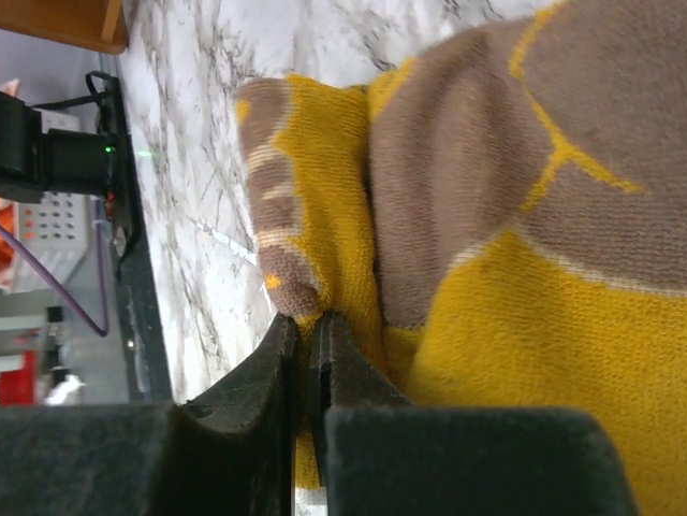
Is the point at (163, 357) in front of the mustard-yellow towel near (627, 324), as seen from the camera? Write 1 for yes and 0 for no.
0

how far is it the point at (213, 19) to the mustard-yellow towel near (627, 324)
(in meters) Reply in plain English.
The distance separating the point at (213, 19) and the mustard-yellow towel near (627, 324) is roughly 0.294 meters.

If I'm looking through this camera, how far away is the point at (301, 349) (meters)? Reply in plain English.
In camera coordinates, the point at (301, 349) has a depth of 0.116 meters.

